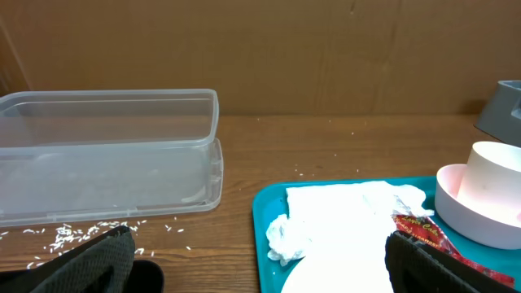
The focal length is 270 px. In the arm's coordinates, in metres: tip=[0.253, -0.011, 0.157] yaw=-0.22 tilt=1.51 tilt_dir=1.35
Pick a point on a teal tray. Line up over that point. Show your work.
Teal tray: at (500, 260)
Spot straight below the gripper: below the picture
Offset right in the picture ≈ 0.269 m
Offset up in the picture ≈ 0.124 m
Picture right, in the arm's axes = (cos(yaw), sin(yaw)) = (cos(-0.22), sin(-0.22)) = (0.976, -0.218)
Picture up, in the arm's axes = (-sin(yaw), cos(yaw)) = (0.218, 0.976)
Move = offset right × picture right + offset up × picture up = 0.269 × (0.976, -0.218) + 0.124 × (0.218, 0.976) = (0.290, 0.062) m
New position = tip + move = (0.253, -0.011) + (0.290, 0.062) = (0.543, 0.051) m
Length of the move = √(0.290² + 0.062²) = 0.297 m
Lined up already (within 0.02 m)? 0.297 ≥ 0.02, so no
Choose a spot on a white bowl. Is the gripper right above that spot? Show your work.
White bowl: at (492, 233)
Spot straight below the gripper: below the picture
Offset right in the picture ≈ 0.258 m
Offset up in the picture ≈ 0.135 m
Picture right, in the arm's axes = (cos(yaw), sin(yaw)) = (cos(-0.22), sin(-0.22)) = (0.976, -0.218)
Picture up, in the arm's axes = (-sin(yaw), cos(yaw)) = (0.218, 0.976)
Move = offset right × picture right + offset up × picture up = 0.258 × (0.976, -0.218) + 0.135 × (0.218, 0.976) = (0.281, 0.076) m
New position = tip + move = (0.253, -0.011) + (0.281, 0.076) = (0.534, 0.065) m
Length of the move = √(0.281² + 0.076²) = 0.291 m
Lined up (within 0.02 m)? 0.291 ≥ 0.02, so no
